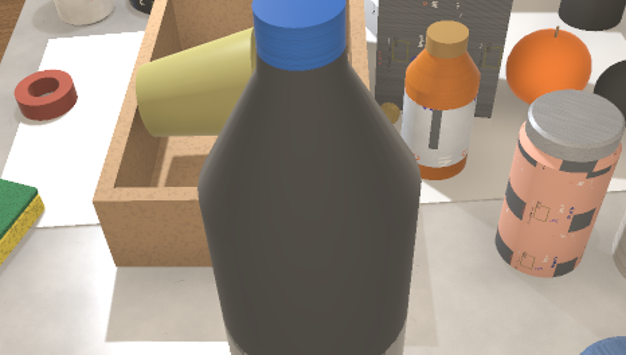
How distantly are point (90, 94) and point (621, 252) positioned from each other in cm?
49.6

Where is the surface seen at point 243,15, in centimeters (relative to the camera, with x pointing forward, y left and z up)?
(72.2, 7.0, 16.3)

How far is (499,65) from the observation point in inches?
24.44

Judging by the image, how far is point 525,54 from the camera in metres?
0.635

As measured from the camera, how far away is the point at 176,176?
61.6 cm

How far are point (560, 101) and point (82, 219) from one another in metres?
0.377

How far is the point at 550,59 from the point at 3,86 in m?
0.533

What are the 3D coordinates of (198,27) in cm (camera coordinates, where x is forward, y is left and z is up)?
(73.2, 11.8, 15.4)

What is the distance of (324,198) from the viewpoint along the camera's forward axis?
248mm

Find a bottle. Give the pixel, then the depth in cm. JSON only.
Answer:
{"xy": [441, 101], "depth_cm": 55.0}

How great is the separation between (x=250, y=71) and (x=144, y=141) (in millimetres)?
123

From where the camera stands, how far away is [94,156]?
0.643m

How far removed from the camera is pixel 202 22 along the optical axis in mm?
727

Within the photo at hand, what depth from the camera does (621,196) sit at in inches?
23.28

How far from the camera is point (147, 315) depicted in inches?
20.44
